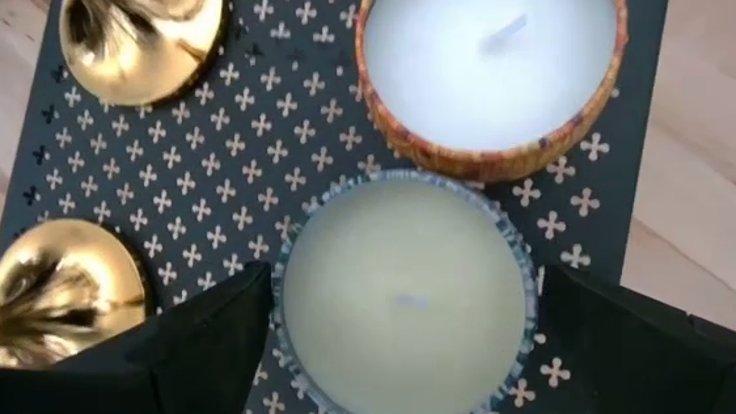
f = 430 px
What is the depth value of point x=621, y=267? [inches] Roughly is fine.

roughly 5 in

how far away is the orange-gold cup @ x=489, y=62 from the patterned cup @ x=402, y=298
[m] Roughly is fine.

roughly 0.06 m

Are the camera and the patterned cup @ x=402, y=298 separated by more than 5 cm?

yes

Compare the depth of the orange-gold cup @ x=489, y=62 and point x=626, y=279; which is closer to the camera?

the orange-gold cup @ x=489, y=62

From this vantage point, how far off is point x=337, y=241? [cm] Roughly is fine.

roughly 10 cm

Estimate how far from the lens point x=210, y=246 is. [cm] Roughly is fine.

roughly 14 cm

